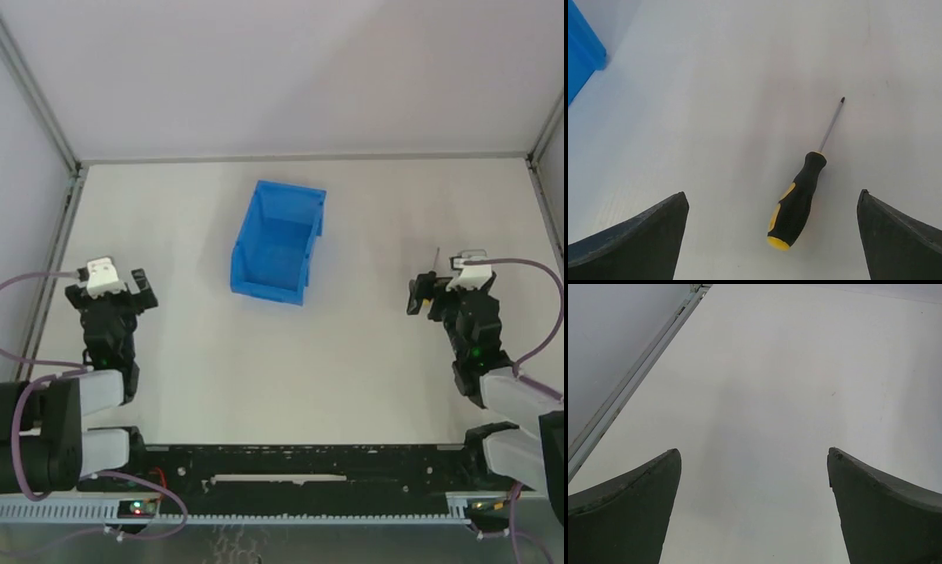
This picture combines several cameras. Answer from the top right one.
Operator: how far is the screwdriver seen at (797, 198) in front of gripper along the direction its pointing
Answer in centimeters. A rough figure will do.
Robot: About 4 centimeters
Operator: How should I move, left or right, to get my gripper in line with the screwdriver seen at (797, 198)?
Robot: Right
